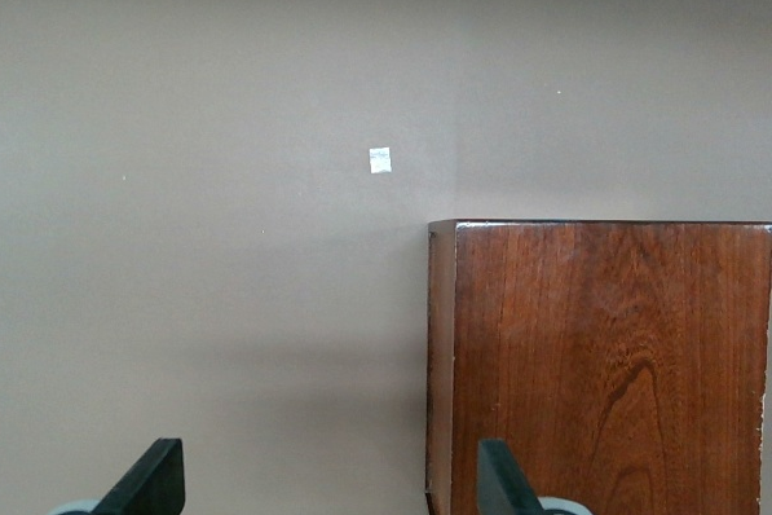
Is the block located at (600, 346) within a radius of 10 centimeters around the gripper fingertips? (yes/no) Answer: no
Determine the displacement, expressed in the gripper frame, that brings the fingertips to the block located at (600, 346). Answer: 20.4 centimeters right, 2.7 centimeters down and 24.1 centimeters forward
